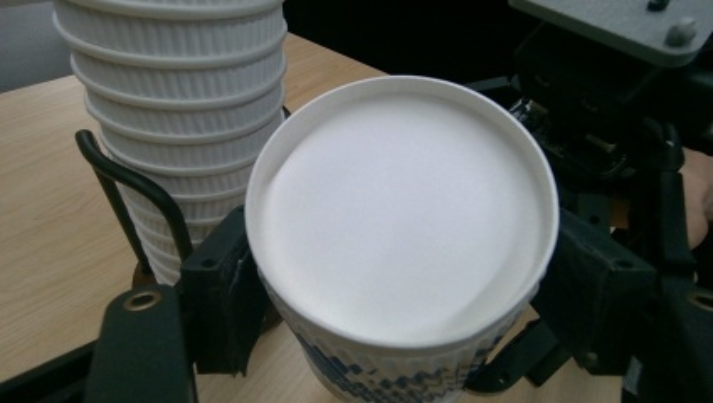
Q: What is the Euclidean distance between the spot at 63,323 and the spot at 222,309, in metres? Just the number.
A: 0.221
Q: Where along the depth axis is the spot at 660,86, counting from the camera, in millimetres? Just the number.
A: 104
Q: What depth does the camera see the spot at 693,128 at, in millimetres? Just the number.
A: 108
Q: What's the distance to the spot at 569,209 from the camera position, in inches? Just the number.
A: 5.3
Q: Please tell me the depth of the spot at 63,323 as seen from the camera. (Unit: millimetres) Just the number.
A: 220
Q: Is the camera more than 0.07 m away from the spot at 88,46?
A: Yes.
